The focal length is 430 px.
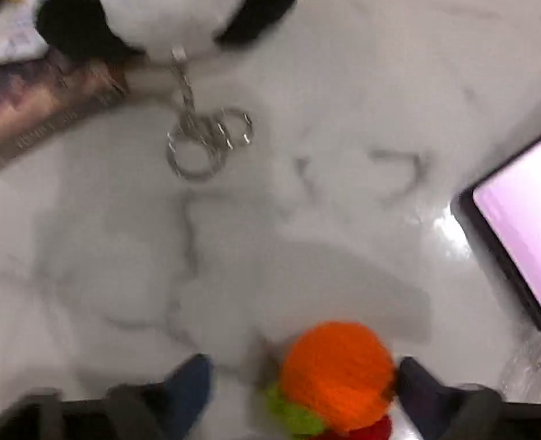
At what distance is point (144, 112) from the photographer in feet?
0.613

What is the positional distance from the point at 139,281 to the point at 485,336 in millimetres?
148

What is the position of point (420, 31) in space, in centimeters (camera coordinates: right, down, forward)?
(6.8, -9.1, 18.1)

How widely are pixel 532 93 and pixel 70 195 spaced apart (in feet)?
0.717

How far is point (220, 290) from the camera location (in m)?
0.171

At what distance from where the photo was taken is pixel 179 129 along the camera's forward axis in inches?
7.23

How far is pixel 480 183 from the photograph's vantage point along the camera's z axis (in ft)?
0.524

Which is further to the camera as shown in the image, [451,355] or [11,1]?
[11,1]

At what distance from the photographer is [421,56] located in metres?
0.179

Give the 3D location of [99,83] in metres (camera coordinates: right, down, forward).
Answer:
(-0.076, -0.061, 0.174)

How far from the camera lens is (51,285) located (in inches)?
7.00

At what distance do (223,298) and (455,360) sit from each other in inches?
3.93

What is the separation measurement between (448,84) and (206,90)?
0.108 meters

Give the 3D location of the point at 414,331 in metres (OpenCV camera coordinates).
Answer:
(0.058, 0.045, 0.163)

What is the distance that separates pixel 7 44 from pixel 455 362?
0.878ft

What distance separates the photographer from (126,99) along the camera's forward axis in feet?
0.621

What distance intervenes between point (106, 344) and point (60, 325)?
1.00 inches

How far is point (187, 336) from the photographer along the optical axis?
169 mm

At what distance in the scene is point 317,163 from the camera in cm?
17.7
